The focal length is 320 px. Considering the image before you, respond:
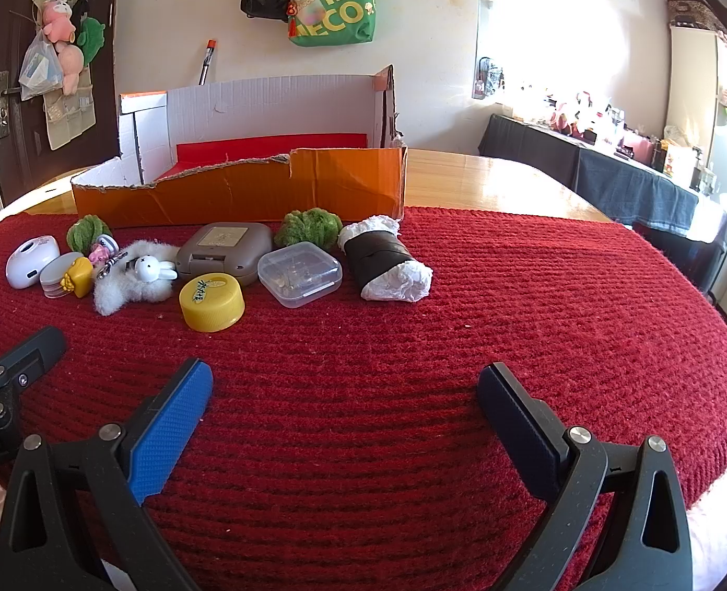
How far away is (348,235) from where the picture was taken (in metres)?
0.160

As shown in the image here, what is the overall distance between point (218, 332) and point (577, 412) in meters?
0.151

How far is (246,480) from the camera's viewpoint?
0.261 ft

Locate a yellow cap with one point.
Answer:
(211, 300)

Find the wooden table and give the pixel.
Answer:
(493, 184)

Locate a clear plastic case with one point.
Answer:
(301, 274)

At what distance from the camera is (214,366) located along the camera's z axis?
0.367 feet

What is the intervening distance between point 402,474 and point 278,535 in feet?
0.132

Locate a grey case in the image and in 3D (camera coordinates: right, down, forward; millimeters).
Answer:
(223, 251), at (-64, -20, 137)

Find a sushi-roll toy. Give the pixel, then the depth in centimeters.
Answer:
(385, 265), 13.9 centimeters

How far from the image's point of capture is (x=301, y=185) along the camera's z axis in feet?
0.595

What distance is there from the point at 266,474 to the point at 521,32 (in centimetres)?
129.7

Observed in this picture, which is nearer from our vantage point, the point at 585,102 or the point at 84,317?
the point at 84,317

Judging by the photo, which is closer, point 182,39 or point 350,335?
point 350,335

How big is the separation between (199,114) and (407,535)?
16.20 inches

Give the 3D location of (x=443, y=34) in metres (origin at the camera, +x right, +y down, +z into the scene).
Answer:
(0.319, -0.963, 0.879)

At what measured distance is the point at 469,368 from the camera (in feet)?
0.389

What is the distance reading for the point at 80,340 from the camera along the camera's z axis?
0.356ft

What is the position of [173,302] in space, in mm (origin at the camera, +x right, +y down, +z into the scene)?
(-91, 4, 136)

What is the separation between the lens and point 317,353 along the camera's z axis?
0.122 meters

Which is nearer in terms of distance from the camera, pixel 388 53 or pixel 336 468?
pixel 336 468

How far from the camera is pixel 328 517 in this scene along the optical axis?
7.3cm

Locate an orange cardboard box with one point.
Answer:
(241, 190)
